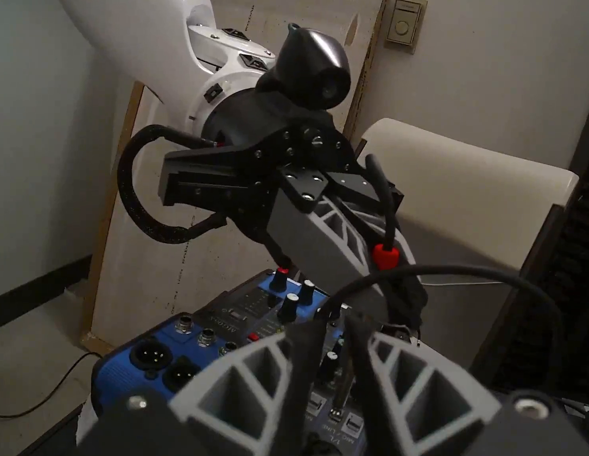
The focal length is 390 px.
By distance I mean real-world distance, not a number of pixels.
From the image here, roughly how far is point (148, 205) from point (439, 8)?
3.176 feet

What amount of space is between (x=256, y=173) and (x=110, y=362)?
0.125 m

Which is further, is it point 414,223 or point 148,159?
point 148,159

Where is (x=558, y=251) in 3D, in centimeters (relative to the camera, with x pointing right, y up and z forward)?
(68.1, -6.2, 90.4)

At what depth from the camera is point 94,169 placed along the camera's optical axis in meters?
1.363

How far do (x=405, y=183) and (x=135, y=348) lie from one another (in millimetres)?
740

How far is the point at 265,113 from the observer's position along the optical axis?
21.3 cm

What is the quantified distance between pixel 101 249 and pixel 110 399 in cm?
107.9

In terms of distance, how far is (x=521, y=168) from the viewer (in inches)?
27.75

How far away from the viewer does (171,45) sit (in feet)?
0.884

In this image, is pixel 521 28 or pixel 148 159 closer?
pixel 521 28

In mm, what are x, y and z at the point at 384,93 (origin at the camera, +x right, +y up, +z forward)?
(245, 378, 1042)

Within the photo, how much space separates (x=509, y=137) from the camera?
0.959 m

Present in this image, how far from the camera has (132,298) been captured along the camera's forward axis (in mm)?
1153

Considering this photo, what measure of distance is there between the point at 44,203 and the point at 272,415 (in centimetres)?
139.8

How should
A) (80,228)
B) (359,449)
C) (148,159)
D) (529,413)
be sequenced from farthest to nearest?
(80,228) → (148,159) → (359,449) → (529,413)

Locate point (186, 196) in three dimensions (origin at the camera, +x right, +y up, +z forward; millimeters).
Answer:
(-50, 15, 181)

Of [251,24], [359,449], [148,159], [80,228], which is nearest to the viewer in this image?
[359,449]

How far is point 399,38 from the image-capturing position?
0.980m

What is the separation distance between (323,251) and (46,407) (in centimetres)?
113.3

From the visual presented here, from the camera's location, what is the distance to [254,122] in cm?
21.0

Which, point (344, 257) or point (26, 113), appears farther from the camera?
point (26, 113)

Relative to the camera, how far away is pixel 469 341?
1136 millimetres
